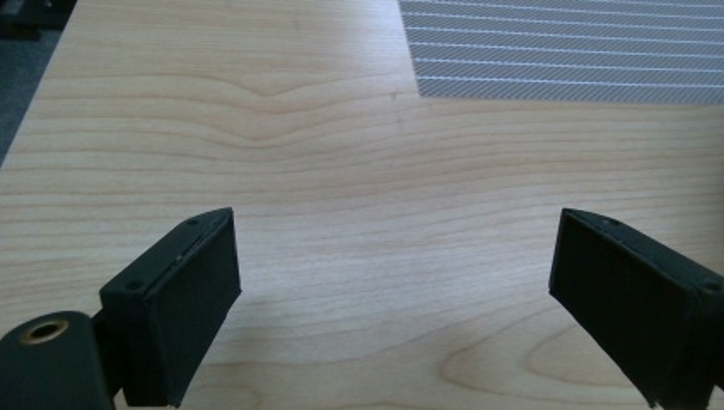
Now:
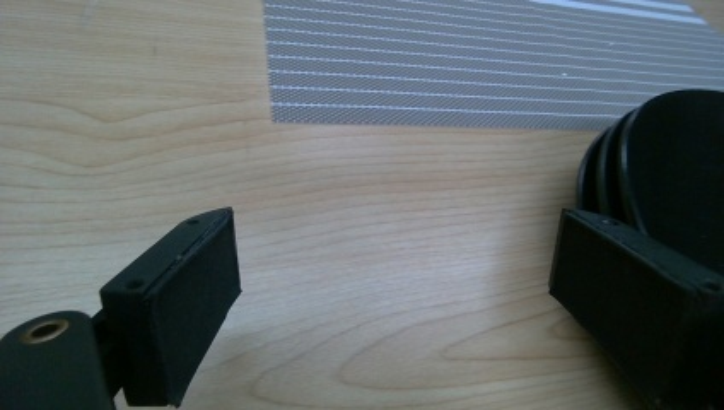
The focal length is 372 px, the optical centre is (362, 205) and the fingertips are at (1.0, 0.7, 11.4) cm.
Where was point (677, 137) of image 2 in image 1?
out of view
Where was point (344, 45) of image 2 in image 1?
[481, 15]
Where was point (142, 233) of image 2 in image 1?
[313, 206]
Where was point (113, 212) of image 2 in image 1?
[283, 185]
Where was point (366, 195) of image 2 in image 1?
[527, 174]
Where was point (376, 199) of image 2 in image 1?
[538, 178]
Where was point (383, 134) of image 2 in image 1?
[535, 109]
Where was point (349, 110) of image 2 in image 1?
[496, 83]
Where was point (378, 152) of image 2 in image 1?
[532, 129]
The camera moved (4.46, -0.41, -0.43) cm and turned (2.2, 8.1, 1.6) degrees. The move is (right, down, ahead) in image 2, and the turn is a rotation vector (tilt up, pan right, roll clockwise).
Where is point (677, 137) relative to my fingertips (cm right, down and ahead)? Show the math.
In image 1: out of view, so can't triangulate
Depth ~ 16.7 cm
Right of the camera ~ 14.3 cm
Down from the camera ~ -3.1 cm
From the fingertips = (right, down, depth) - fingertips = (14.3, -3.1, 16.7) - (1.0, 0.7, 11.4) = (13.3, -3.8, 5.3) cm
Is that point where the fingertips would close? no
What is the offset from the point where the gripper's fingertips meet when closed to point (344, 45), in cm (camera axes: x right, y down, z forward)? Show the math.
In image 1: (481, 15)
Lens distortion: small
With the camera's turn undone = (481, 15) rotated by (-2.2, -8.1, -1.6) degrees = (419, 36)
Shift in x = 419 - 344 = 75 px
Pixels from centre = 419 - 362 = 57 px
Depth = (focal length * move right - pixels from centre * move ahead) / shift = (372 * 4.46 - 57 * (-0.43)) / 75 = (1659.12 - (-24.51)) / 75 = 1683.63 / 75 = 22.4 cm
Right of the camera = (x - centre x) * depth / focal length = (344 - 362) * 22.4 / 372 = -1.1 cm
Down from the camera = (y - centre y) * depth / focal length = (45 - 205) * 22.4 / 372 = -9.6 cm
From the fingertips = (right, down, depth) - fingertips = (-1.1, -9.6, 22.4) - (1.0, 0.7, 11.4) = (-2.1, -10.3, 11.0) cm
Is that point where the fingertips would close? no
